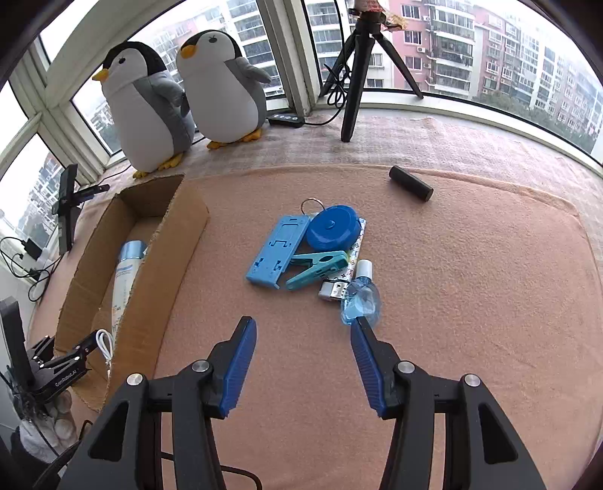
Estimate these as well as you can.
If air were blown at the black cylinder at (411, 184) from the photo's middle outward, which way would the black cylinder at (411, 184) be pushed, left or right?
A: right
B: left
A
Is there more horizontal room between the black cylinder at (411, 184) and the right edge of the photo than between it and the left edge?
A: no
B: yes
A
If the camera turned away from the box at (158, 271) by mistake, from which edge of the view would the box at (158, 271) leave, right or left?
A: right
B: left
B
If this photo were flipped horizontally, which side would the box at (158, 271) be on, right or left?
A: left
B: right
B
